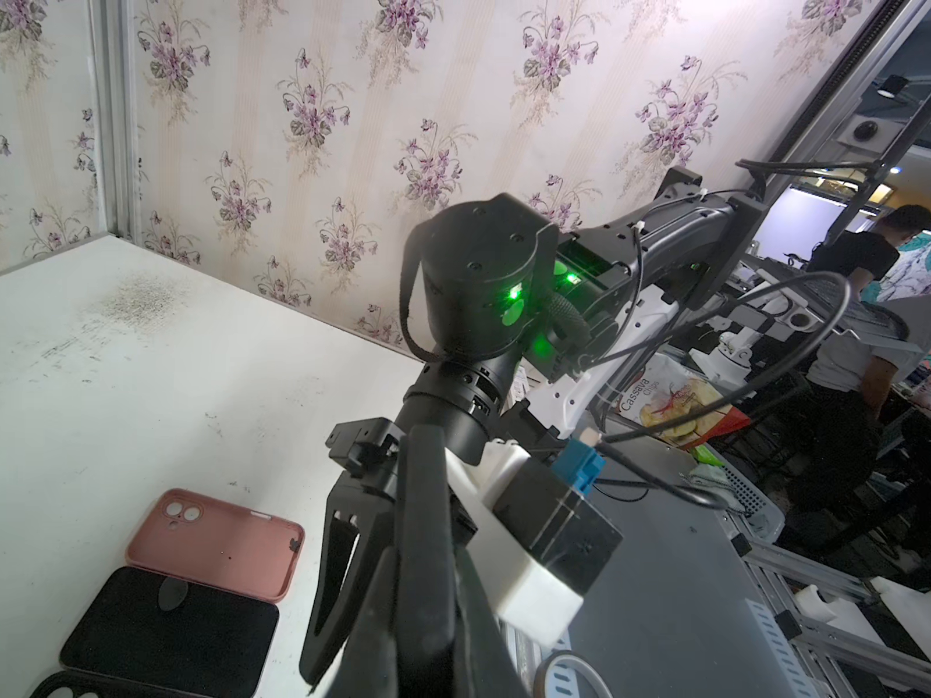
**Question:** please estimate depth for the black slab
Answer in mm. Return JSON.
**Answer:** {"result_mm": 326}

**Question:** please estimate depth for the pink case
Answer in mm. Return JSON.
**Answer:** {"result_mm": 389}

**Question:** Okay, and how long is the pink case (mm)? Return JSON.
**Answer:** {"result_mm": 152}

